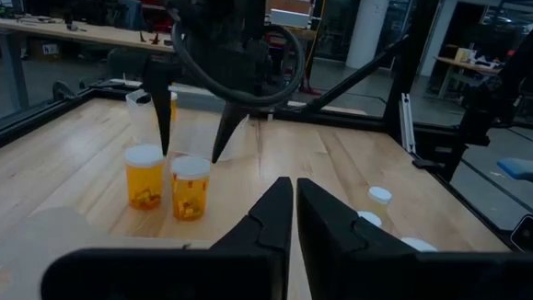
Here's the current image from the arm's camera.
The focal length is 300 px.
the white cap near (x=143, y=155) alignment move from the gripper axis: 16.2 cm left and 7.8 cm down
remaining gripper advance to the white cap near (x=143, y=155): 22.9 cm
